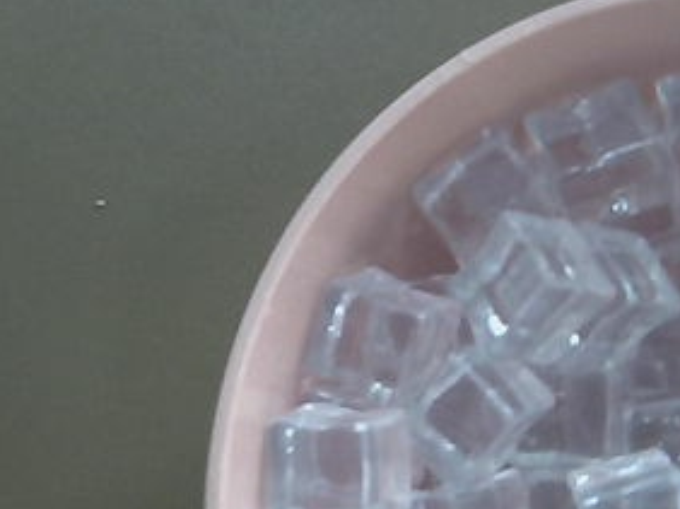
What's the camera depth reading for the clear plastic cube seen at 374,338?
9.2 in.

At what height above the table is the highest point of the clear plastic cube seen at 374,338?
Its top is 2.7 in up.

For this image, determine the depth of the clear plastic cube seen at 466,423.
Looks like 9.1 in.

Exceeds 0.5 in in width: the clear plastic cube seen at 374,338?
yep

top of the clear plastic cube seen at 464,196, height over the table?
Its top is 2.8 in up.

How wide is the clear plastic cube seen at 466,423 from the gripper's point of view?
Around 1.1 in across.

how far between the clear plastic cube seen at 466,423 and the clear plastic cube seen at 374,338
They're about 1.0 in apart.

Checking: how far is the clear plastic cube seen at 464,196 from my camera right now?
Maybe 9.4 in.

